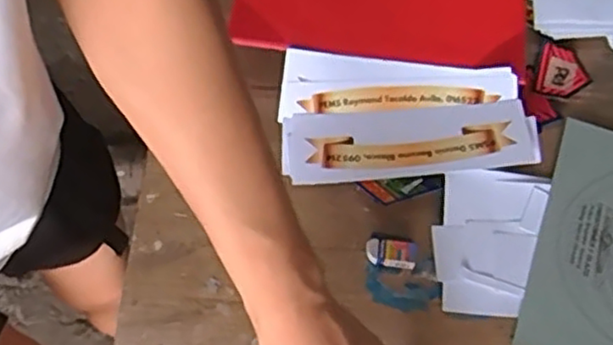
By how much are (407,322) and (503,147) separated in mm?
169

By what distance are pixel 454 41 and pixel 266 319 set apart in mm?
319

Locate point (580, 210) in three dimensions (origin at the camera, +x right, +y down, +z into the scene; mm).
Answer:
(224, 32, 555)

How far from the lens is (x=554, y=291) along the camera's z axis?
0.525 meters

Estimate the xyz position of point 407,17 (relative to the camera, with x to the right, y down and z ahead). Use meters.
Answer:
(0.090, -0.138, 0.615)

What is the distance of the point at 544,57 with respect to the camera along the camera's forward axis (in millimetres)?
628

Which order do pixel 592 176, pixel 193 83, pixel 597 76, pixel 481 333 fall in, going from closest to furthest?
pixel 193 83
pixel 481 333
pixel 592 176
pixel 597 76

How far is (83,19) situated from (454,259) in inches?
12.92

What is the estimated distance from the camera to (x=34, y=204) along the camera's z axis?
447 millimetres

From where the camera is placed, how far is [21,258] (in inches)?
23.49

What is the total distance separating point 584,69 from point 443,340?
28.9 centimetres

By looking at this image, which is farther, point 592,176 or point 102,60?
point 592,176

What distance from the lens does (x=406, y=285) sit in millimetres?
530

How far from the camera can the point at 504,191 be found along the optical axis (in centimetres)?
55.9

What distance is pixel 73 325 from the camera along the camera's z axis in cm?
127.7

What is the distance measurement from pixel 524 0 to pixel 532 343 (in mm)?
322

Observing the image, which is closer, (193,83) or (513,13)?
(193,83)

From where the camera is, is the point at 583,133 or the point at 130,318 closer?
the point at 130,318

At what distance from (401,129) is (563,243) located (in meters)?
0.162

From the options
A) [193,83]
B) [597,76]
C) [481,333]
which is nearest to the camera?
[193,83]

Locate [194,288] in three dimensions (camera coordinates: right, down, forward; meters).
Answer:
(-0.090, 0.093, 0.529)

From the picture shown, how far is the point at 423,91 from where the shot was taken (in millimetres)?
592

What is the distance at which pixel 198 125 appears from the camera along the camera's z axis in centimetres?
37.1
